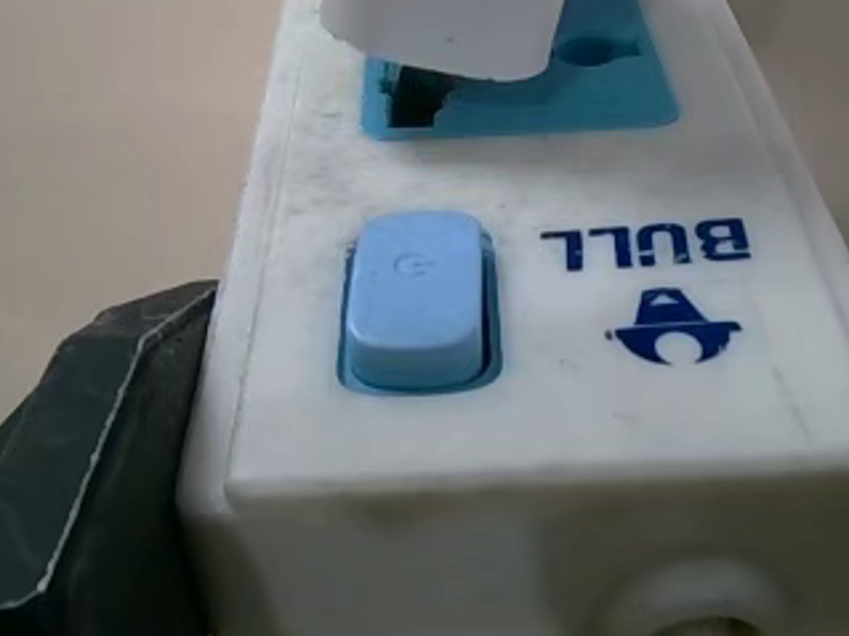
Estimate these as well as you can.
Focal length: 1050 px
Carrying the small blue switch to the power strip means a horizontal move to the right in the frame.
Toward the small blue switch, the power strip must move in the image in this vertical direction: up.
